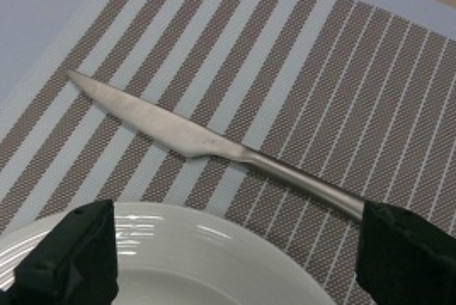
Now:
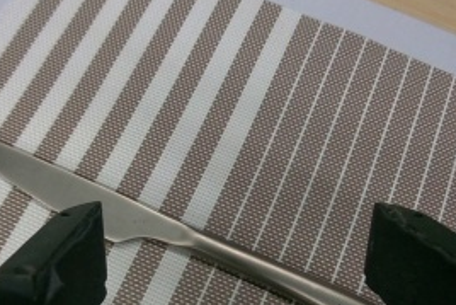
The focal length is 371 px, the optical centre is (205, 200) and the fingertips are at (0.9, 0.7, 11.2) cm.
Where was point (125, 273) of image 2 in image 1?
[194, 182]
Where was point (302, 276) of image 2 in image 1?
[337, 191]
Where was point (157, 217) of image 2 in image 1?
[221, 140]
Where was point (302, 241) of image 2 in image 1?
[336, 165]
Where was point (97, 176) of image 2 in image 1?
[174, 109]
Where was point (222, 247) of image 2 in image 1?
[273, 165]
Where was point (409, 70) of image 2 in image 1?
[427, 40]
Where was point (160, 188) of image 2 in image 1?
[224, 120]
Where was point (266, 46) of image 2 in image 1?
[310, 17]
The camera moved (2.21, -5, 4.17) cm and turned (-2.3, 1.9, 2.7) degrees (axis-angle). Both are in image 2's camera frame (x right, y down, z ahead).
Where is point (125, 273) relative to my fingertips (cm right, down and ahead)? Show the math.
Same point in image 1: (194, 182)
Lens distortion: small
With the camera's turn undone = (194, 182) rotated by (2.3, -1.9, -2.7) degrees = (180, 168)
Disparity in y = 168 - 273 = -105 px
Pixels from centre = 168 - 200 = -32 px
Depth = (focal length × move down - pixels from centre × move ahead) / disparity = (371 × (-5) - (-32) × 4.17) / (-105) = (-1855 - (-133.44)) / (-105) = -1721.56 / (-105) = 16.4 cm
Right of the camera = (x - centre x) × depth / focal length = (125 - 205) × 16.4 / 371 = -3.5 cm
Down from the camera = (y - centre y) × depth / focal length = (273 - 200) × 16.4 / 371 = 3.2 cm
From the fingertips = (right, down, depth) - fingertips = (-3.5, 3.2, 16.4) - (0.9, 0.7, 11.2) = (-4.4, 2.5, 5.2) cm
Between the fingers? no
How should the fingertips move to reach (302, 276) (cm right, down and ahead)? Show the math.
Same point in image 1: (337, 191)
Lens distortion: small
With the camera's turn undone = (337, 191) rotated by (2.3, -1.9, -2.7) degrees = (323, 170)
Disparity in y = 170 - 276 = -106 px
Pixels from centre = 170 - 200 = -30 px
Depth = (focal length × move down - pixels from centre × move ahead) / disparity = (371 × (-5) - (-30) × 4.17) / (-106) = (-1855 - (-125.1)) / (-106) = -1729.9 / (-106) = 16.3 cm
Right of the camera = (x - centre x) × depth / focal length = (302 - 205) × 16.3 / 371 = 4.3 cm
Down from the camera = (y - centre y) × depth / focal length = (276 - 200) × 16.3 / 371 = 3.3 cm
From the fingertips = (right, down, depth) - fingertips = (4.3, 3.3, 16.3) - (0.9, 0.7, 11.2) = (3.4, 2.6, 5.1) cm
Between the fingers? no
